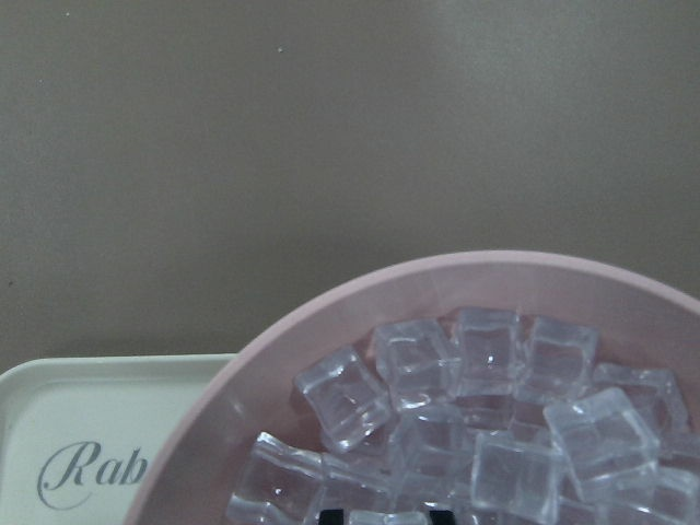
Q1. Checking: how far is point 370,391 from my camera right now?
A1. 16.7 cm or so.

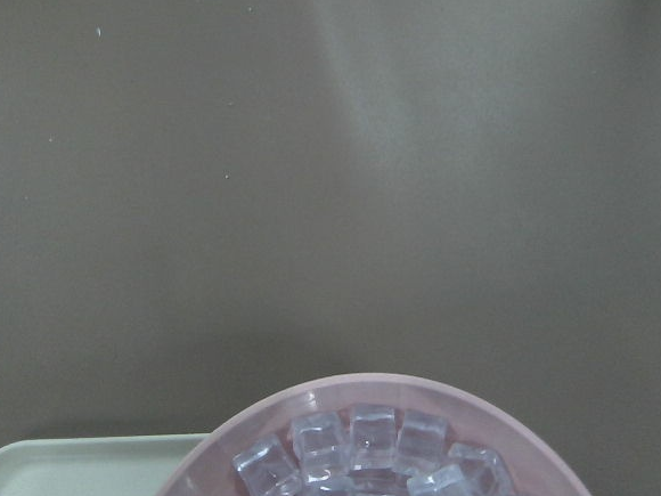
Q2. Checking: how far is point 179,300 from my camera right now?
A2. 32.8 cm or so.

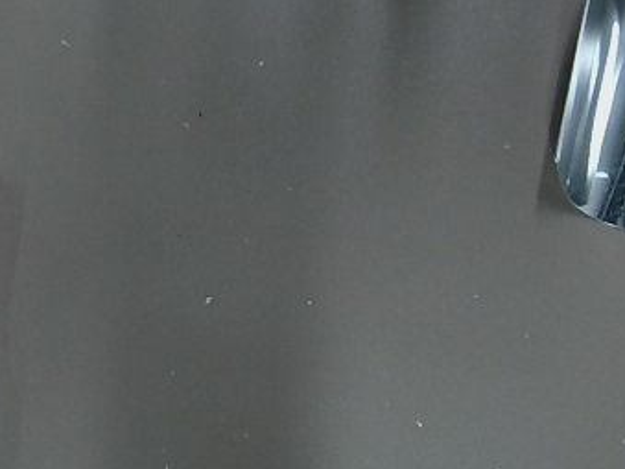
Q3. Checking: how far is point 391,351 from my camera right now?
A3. 35.0 cm or so.

